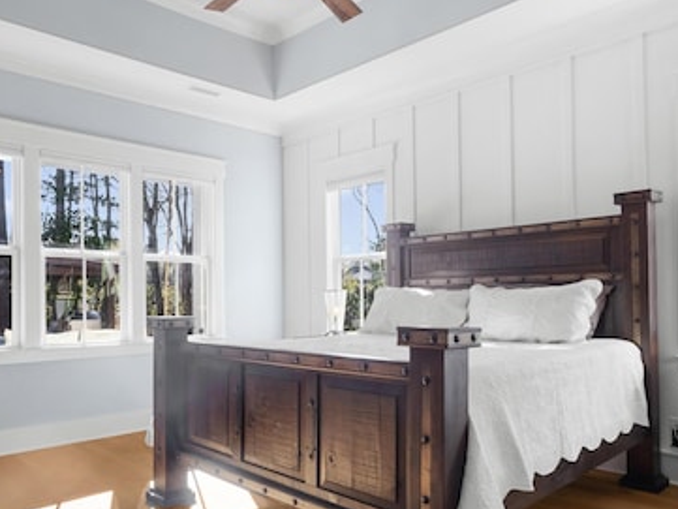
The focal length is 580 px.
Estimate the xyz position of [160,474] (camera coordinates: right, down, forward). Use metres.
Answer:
(-0.95, 1.17, 2.98)

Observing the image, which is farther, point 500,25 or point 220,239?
point 220,239

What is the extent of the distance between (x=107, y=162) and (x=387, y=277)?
2431 mm

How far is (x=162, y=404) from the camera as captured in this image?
300 centimetres

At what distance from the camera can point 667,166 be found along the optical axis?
3.59 metres

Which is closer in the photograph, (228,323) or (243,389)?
(243,389)

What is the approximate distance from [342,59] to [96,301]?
2.73 metres

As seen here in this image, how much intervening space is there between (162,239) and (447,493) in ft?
13.0

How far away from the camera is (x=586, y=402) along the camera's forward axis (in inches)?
103

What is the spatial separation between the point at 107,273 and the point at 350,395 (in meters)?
3.24

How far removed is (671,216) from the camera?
3.56m

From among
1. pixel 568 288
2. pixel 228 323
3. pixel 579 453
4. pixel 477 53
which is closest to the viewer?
pixel 579 453

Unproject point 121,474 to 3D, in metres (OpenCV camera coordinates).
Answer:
(-1.36, 1.37, 3.49)

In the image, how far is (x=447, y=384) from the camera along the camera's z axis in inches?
70.7

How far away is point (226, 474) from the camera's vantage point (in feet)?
8.81

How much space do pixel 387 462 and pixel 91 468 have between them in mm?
2464

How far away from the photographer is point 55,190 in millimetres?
4474

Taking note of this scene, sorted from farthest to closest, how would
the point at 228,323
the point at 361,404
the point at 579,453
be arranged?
the point at 228,323, the point at 579,453, the point at 361,404

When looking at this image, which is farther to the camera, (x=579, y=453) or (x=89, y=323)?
(x=89, y=323)

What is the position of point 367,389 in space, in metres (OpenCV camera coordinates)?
(0.10, 0.49, 2.09)

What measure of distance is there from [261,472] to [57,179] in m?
3.11

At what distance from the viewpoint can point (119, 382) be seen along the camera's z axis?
463 cm

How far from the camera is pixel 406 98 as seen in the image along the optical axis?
4.97 metres
